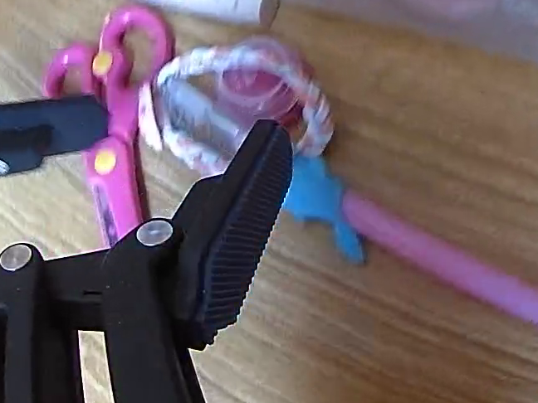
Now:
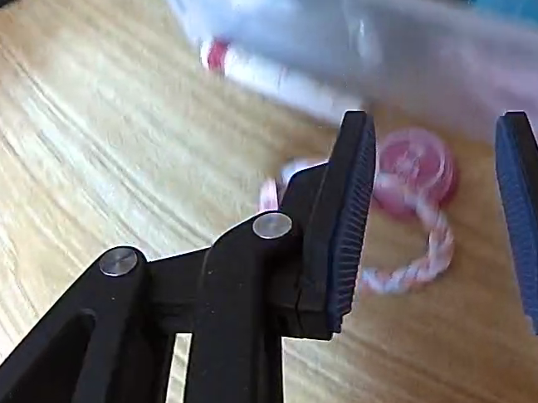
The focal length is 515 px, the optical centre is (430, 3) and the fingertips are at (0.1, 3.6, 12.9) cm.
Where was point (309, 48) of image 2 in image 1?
out of view
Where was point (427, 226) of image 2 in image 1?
[301, 96]
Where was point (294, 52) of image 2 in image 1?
out of view
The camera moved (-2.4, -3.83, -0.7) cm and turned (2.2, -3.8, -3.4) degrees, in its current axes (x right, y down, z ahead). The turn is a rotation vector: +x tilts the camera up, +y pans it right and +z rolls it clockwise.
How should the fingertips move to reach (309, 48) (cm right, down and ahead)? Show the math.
Match in image 1: out of view, so can't triangulate
Estimated depth ≈ 19.8 cm
Right of the camera ≈ -4.8 cm
Down from the camera ≈ 1.8 cm
Offset = (right, down, depth) - fingertips = (-4.8, 1.8, 19.8) - (0.1, 3.6, 12.9) = (-4.9, -1.8, 6.9) cm
Between the fingers? no
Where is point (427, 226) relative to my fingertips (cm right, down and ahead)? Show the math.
Match in image 1: (301, 96)
Lens distortion: too large to triangulate
Estimated depth ≈ 17.2 cm
Right of the camera ≈ -0.1 cm
Down from the camera ≈ 8.0 cm
Offset = (right, down, depth) - fingertips = (-0.1, 8.0, 17.2) - (0.1, 3.6, 12.9) = (-0.2, 4.4, 4.3) cm
Between the fingers? no
